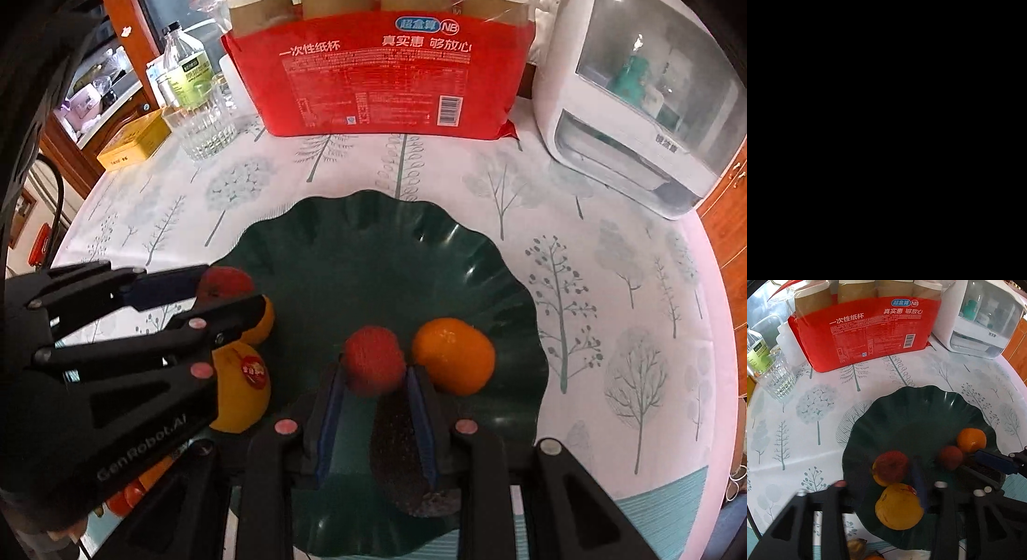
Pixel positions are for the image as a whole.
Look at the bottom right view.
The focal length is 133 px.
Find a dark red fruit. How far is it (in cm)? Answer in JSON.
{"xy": [892, 467], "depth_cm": 10.6}
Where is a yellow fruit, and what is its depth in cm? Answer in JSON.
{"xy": [899, 506], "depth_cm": 11.0}
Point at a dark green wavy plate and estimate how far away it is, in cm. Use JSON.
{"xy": [911, 413], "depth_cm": 19.7}
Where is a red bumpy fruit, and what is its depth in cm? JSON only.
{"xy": [950, 456], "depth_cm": 14.5}
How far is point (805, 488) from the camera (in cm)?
15.5
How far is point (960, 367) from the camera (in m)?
0.270
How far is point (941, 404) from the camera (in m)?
0.201
